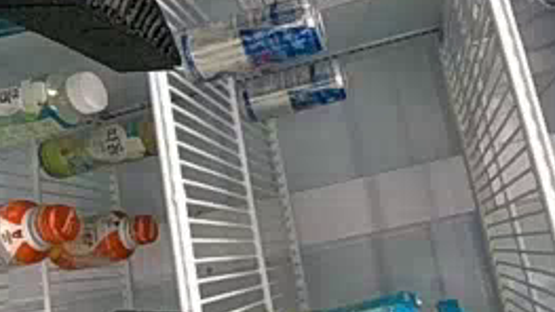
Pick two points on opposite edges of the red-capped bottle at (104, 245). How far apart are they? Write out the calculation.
Physical span ≈ 6.5 cm
Edges: (98, 215), (109, 264)
Span in the image = √((109 − 98)² + (264 − 215)²) = 50 px
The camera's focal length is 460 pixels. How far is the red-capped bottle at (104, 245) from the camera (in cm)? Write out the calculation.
Distance from the camera = focal length × physical span / span in the image = 460 × 6.5 / 50 = 59.8 cm
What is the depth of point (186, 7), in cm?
48.1
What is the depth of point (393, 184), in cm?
67.4
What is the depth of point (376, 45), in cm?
68.9
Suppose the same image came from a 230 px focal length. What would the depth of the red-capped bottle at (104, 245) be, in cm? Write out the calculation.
Distance from the camera = focal length × physical span / span in the image = 230 × 6.5 / 50 = 29.9 cm
